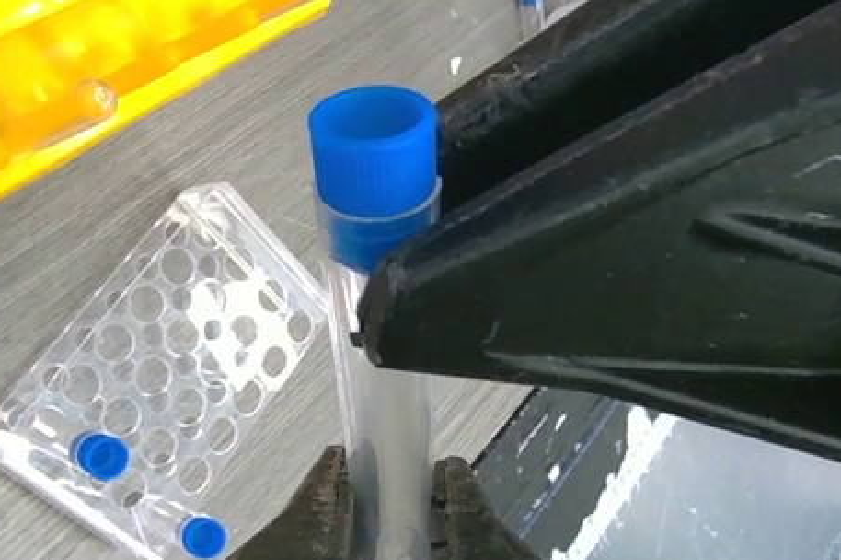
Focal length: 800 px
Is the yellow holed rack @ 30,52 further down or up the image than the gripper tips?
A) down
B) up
B
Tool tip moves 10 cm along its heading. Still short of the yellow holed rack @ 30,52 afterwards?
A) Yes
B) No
A
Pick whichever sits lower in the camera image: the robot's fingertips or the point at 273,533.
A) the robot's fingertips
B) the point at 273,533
B
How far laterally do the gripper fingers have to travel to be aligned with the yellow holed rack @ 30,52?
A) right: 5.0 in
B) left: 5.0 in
B
